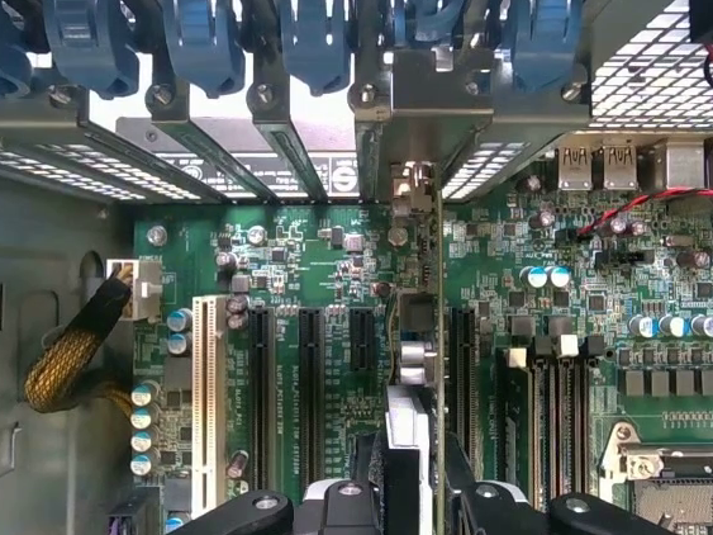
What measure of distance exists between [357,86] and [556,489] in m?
0.182

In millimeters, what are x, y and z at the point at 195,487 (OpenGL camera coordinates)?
(-63, -86, -195)

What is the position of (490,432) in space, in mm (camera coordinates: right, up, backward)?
(56, -69, -206)

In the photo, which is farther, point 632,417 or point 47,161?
point 632,417

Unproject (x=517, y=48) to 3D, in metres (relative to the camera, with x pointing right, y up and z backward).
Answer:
(0.028, 0.038, -0.086)

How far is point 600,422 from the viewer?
20.5cm

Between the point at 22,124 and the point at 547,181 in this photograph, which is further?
the point at 547,181

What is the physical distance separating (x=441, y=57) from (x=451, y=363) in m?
0.136

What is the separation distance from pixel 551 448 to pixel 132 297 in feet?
0.570

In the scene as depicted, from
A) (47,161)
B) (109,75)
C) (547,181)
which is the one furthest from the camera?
(547,181)

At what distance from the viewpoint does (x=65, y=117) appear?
100mm

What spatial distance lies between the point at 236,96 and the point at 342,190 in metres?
0.114

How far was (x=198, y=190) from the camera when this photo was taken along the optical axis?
0.600 ft

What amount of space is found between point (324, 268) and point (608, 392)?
129 millimetres

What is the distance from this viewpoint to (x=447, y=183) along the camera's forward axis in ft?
0.522

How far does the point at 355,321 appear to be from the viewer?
0.202 meters

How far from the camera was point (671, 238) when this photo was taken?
0.673 ft

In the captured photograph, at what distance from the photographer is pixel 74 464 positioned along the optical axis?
180 millimetres

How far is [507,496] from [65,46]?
12.1cm

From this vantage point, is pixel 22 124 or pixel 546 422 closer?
pixel 22 124

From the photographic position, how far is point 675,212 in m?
0.203

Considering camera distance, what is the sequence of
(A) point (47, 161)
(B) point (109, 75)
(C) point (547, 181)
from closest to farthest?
(B) point (109, 75) < (A) point (47, 161) < (C) point (547, 181)

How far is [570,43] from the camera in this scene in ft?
0.277
